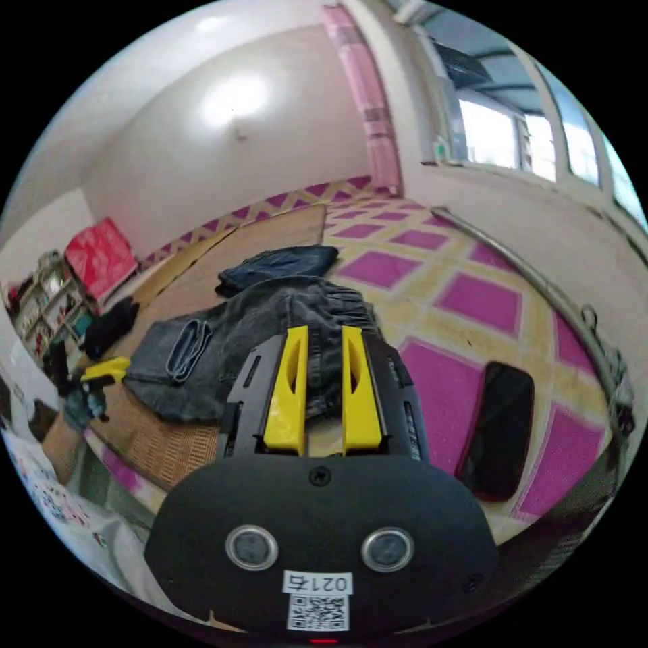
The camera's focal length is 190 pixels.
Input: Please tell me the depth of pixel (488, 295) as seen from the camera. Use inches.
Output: That's 13.9 in.
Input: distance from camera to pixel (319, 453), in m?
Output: Estimated at 0.215 m.
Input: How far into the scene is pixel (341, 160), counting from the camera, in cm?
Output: The depth is 133.3 cm.
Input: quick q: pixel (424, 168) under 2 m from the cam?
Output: Yes.
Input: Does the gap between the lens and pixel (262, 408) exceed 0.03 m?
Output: Yes.
